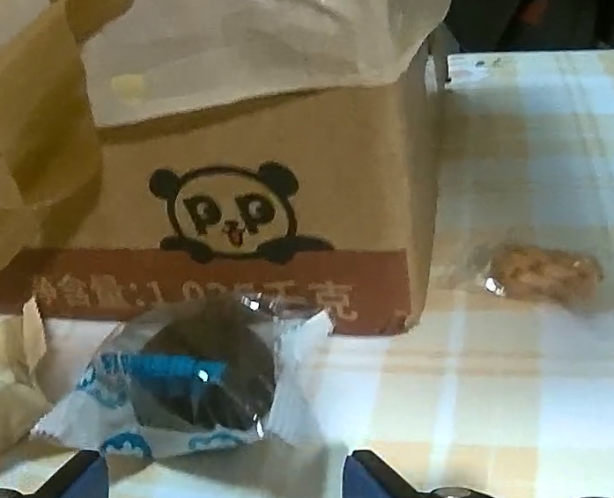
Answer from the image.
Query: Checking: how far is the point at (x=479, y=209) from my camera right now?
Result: 25.5 cm
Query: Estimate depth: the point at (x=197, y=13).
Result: 15.3 cm
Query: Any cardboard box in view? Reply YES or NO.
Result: YES
